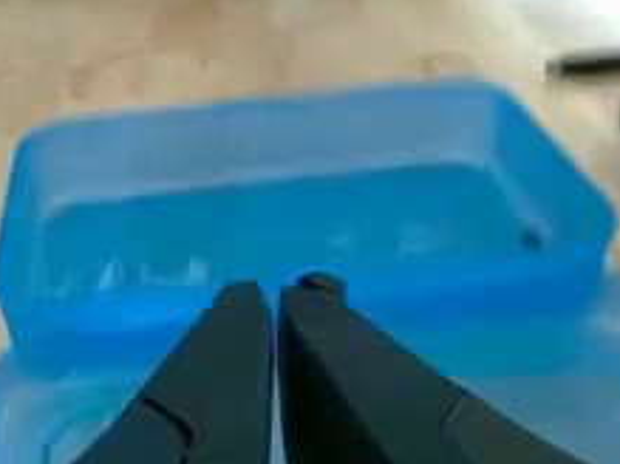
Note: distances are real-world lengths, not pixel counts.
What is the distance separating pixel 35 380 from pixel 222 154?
149 millimetres

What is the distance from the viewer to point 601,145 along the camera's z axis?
18.39 inches

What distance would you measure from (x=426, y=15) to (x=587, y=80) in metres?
0.139

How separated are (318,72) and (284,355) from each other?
473 millimetres

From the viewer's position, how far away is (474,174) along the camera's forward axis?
42.9 centimetres

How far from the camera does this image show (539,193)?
1.300 ft

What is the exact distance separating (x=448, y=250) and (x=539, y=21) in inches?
10.97

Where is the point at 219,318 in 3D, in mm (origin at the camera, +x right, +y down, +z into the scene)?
(-10, 9, 96)

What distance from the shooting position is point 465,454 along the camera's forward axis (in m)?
0.069

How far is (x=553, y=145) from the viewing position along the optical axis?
1.243 feet

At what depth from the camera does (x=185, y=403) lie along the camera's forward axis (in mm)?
75

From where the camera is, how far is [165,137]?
408mm

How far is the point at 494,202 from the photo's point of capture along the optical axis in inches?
16.32

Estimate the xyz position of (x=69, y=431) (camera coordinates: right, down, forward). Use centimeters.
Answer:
(-7.8, 6.4, 29.4)

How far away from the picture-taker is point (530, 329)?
1.080ft

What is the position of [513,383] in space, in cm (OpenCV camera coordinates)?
(6.3, 4.8, 31.1)

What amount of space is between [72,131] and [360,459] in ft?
1.133
